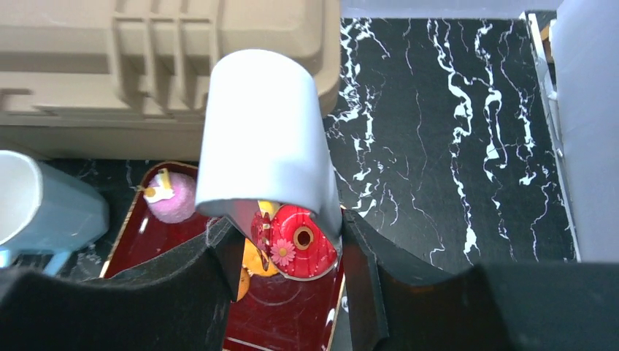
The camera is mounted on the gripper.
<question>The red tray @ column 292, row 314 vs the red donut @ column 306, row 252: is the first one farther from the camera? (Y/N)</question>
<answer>Y</answer>
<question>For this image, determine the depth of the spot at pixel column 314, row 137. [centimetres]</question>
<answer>9.7cm</answer>
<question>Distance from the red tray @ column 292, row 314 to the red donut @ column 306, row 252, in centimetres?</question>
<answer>10.3cm</answer>
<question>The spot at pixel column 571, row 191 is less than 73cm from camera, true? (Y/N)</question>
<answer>Y</answer>
